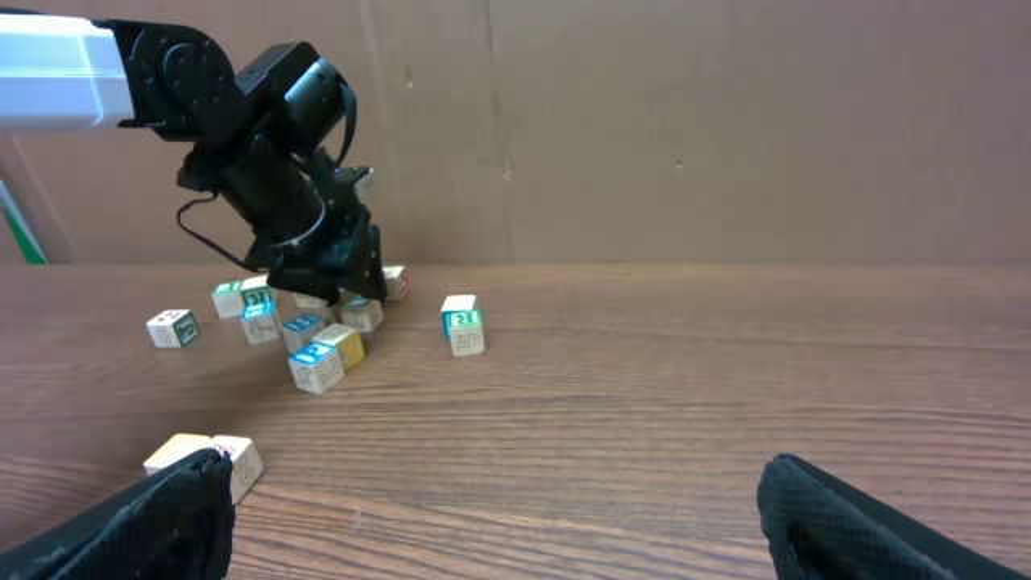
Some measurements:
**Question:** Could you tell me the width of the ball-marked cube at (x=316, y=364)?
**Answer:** about 3.9 centimetres

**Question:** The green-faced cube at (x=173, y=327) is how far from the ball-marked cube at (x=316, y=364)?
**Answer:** about 20.9 centimetres

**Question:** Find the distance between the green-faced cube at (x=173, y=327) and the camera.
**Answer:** about 52.7 centimetres

